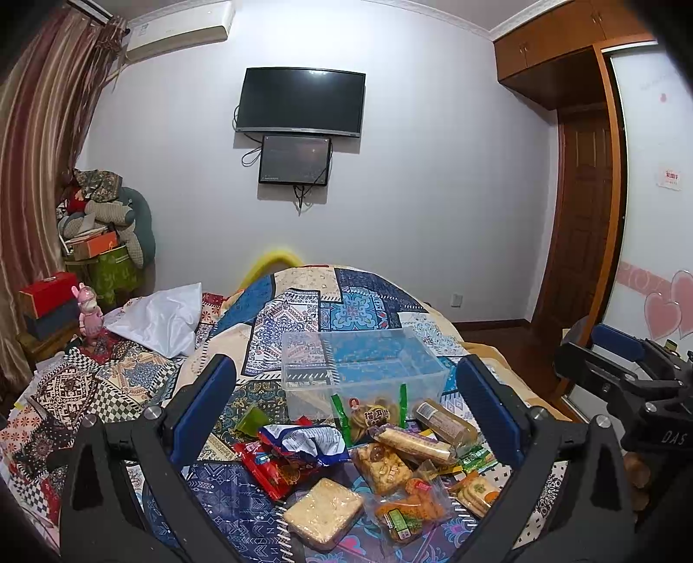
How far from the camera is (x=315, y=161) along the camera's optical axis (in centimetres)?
136.6

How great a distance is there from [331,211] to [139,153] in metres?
1.40

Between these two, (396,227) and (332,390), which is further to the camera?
(396,227)

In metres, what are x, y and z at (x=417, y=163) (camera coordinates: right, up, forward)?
(0.439, 0.729, 1.515)

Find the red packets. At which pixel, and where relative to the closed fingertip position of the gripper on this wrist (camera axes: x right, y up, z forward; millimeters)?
(268,469), offset (-88, -180, 105)

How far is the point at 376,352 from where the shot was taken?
1.785 ft

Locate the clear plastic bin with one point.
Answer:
(363,368)

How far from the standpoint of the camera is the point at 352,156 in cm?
145.5

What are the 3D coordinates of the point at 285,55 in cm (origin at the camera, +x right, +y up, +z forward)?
(-38.1, 139.1, 118.0)

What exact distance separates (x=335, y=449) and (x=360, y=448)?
4.8 centimetres

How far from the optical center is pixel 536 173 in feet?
5.38

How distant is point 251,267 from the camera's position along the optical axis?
157.7 cm

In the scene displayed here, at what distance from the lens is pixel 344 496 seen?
0.21 meters

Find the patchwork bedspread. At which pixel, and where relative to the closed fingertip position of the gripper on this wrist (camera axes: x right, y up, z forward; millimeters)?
(303,312), offset (-116, -51, 570)

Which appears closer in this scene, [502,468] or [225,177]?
[502,468]

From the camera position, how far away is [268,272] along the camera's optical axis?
158.0cm

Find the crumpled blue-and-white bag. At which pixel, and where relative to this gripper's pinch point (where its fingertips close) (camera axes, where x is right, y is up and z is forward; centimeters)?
(309, 439), offset (-3.9, -13.4, 11.4)

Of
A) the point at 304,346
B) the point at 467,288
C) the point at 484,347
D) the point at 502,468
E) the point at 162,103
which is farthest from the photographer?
the point at 467,288

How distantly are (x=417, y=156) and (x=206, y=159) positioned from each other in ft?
4.25

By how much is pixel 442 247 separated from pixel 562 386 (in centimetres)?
118.8

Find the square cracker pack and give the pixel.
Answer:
(322, 513)
